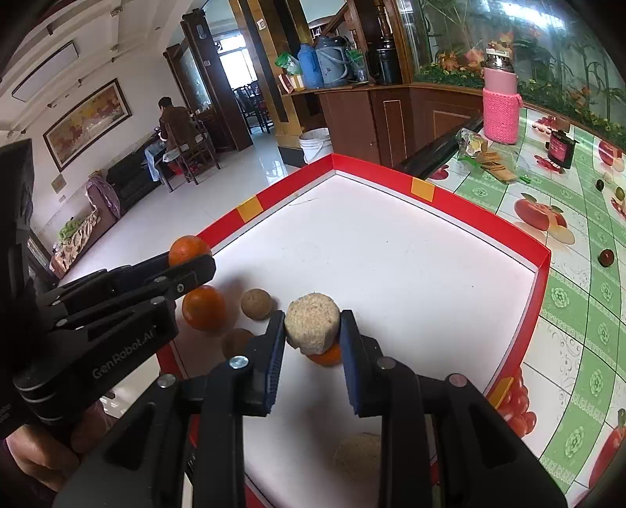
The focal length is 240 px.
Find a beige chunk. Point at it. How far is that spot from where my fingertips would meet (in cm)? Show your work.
Where the fingertips would meet: pixel (312, 324), depth ~ 12.9 cm
Beige chunk: pixel (312, 321), depth ~ 10.9 cm
Forward = object depth - fingertip depth = 10.9 - 12.9 = -2.0 cm
Right of the fingertips ~ 0.0 cm
Down from the fingertips ~ -0.7 cm
Distance = sqrt(forward**2 + right**2 + down**2) = sqrt((-2.0)**2 + 0.0**2 + (-0.7)**2) = 2.1 cm
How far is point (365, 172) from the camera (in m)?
0.250
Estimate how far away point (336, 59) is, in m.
1.057
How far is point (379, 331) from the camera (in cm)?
14.4
